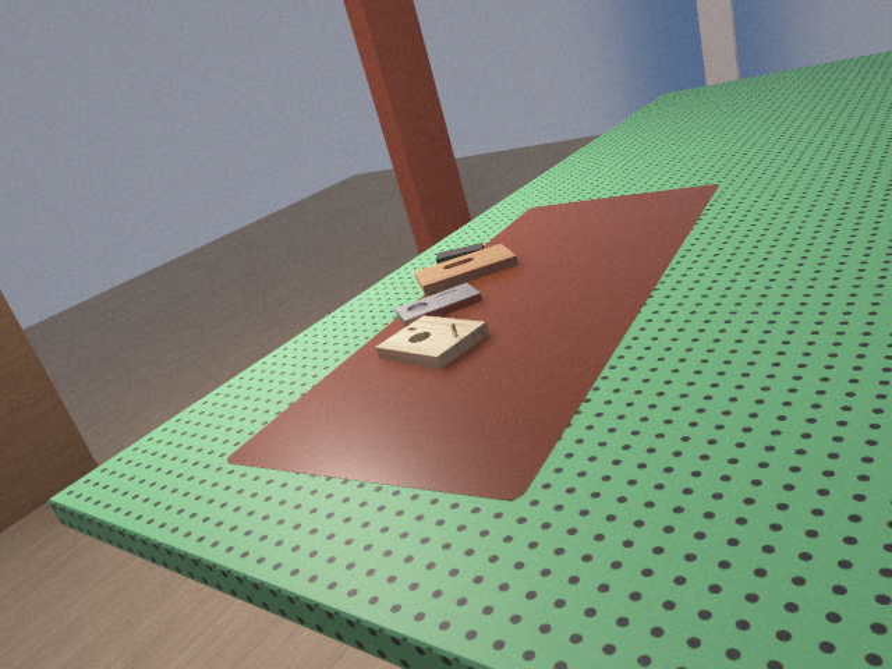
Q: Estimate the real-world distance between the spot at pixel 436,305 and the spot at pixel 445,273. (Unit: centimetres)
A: Around 9.8 cm
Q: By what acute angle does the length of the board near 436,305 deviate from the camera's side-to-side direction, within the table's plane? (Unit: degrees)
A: Around 17 degrees
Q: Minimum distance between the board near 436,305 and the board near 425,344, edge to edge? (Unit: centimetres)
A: Around 1.4 cm
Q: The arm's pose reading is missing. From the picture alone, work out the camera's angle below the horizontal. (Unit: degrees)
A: Around 22 degrees
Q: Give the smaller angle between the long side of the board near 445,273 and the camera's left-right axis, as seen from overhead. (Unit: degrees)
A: Around 12 degrees
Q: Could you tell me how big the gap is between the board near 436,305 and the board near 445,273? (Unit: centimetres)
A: Around 3.0 cm
